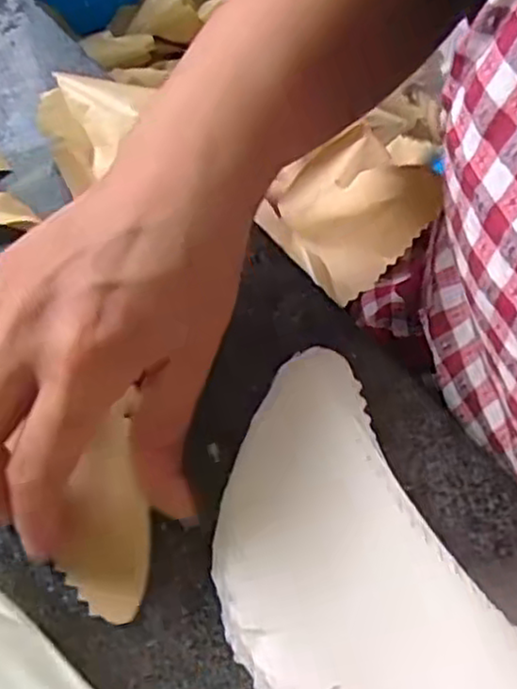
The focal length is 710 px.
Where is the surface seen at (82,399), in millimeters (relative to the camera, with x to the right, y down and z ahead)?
(-55, 17, 216)

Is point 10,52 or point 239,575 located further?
point 10,52

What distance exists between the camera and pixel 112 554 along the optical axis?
0.257m

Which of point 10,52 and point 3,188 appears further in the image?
point 10,52

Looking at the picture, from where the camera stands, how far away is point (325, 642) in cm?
23.7

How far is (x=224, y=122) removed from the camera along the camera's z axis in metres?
0.256

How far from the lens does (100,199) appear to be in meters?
0.245

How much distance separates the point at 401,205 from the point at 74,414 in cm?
23.1

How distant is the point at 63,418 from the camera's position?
0.705ft

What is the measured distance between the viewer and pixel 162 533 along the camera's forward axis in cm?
26.5

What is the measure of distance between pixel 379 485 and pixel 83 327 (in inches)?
4.83

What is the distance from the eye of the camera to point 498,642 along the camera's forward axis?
239 millimetres

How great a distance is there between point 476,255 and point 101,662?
0.187 meters

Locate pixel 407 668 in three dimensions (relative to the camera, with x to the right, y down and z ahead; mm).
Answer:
(49, 107, 234)

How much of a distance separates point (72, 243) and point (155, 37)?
451mm

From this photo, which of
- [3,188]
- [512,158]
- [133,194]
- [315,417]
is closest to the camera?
[512,158]

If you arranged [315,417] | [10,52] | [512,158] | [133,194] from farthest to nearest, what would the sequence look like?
[10,52] > [315,417] > [133,194] > [512,158]

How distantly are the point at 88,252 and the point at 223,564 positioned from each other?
4.59 inches

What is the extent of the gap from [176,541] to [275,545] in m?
0.039

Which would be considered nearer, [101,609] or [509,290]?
[509,290]

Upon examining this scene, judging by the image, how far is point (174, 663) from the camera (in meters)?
0.244

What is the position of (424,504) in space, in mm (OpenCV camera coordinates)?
(63, 62, 279)

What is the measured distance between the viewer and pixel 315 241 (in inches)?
16.85
